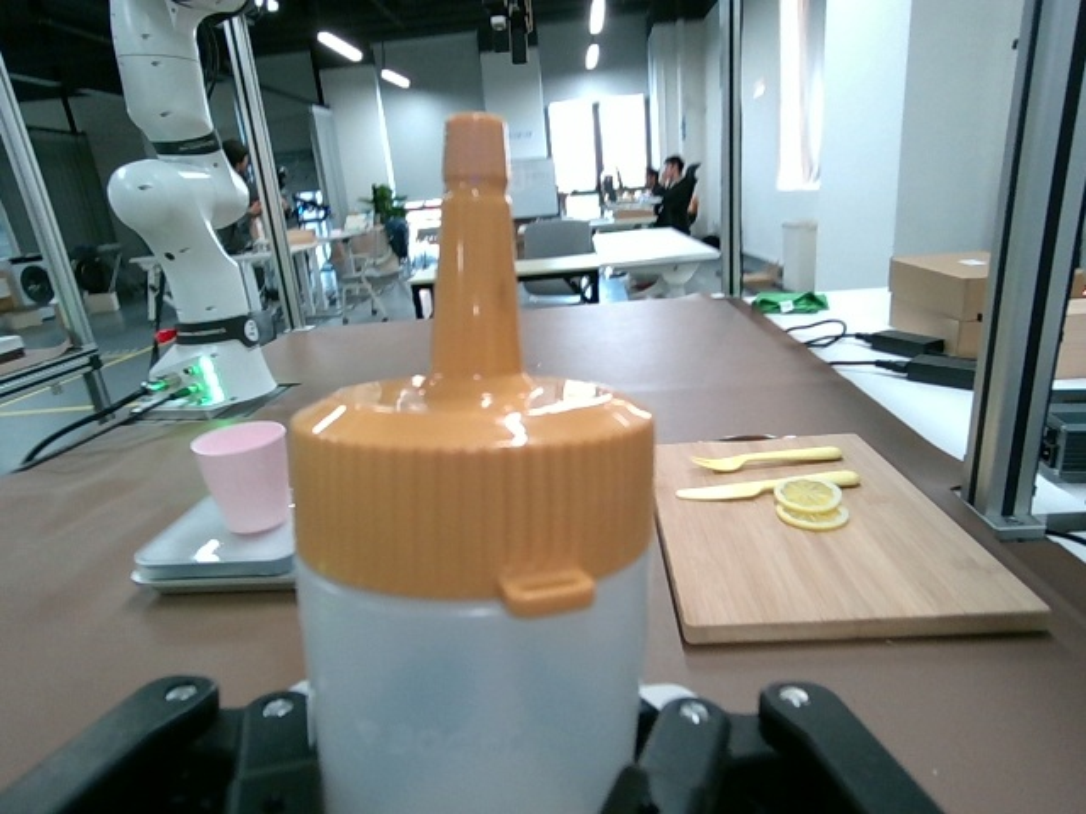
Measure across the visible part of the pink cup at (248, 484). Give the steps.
Actual size ≈ 10.2 cm
Opposite edges: (234, 424), (260, 530)
Size in pixels = √((260 − 234)² + (530 − 424)²) = 109 px
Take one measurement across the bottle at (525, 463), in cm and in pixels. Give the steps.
Actual size ≈ 4.6 cm
Opposite edges: (292, 463), (652, 463)
Size in pixels = 652 − 292 = 360 px
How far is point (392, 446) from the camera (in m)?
0.073
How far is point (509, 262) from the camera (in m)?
0.094
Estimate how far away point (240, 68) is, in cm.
154.6
